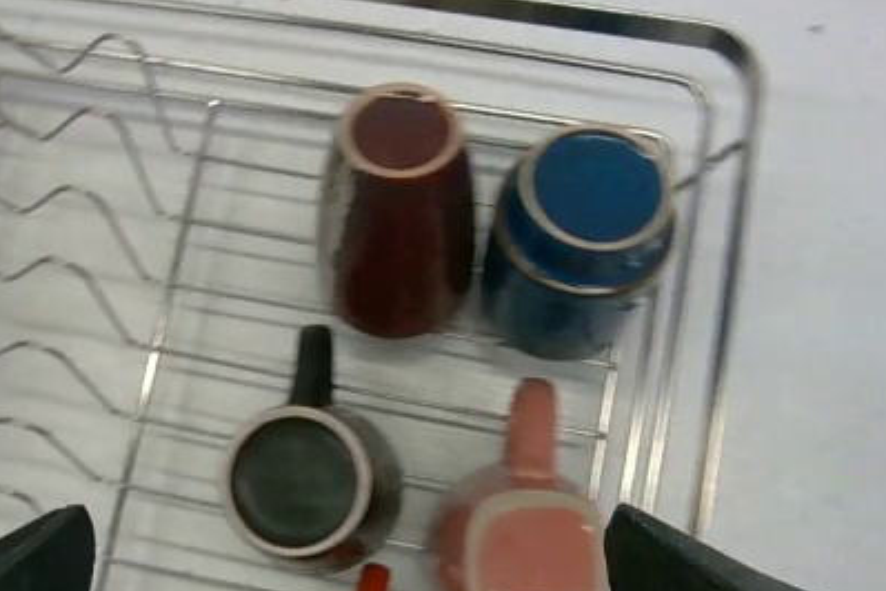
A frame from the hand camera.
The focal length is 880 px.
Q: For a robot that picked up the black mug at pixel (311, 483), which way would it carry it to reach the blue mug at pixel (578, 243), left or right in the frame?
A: right
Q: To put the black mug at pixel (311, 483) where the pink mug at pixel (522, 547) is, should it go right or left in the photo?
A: right
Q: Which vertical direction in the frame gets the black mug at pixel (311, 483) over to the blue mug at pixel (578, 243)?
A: up
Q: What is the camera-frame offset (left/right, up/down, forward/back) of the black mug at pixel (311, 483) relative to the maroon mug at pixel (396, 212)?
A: left: 2.8 centimeters, down: 9.0 centimeters, back: 0.9 centimeters
